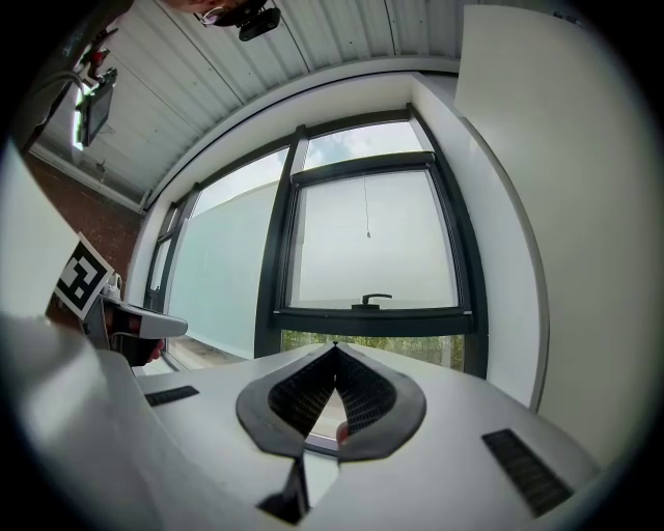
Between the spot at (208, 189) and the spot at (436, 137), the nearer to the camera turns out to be the spot at (436, 137).
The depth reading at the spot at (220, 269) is 1071 mm.
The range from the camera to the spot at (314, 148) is 1117 mm.
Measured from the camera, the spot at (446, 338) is 559 mm away.
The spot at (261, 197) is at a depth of 1121 mm.
